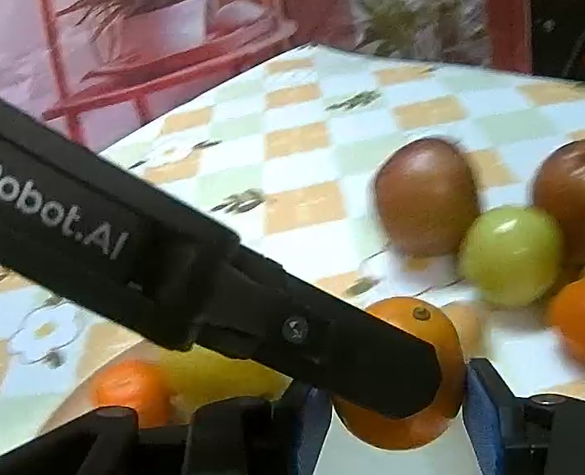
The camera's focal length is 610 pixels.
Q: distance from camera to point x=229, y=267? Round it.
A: 9 cm.
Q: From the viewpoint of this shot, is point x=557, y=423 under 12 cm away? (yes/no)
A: Yes.
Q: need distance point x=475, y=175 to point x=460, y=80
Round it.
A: 26 cm.
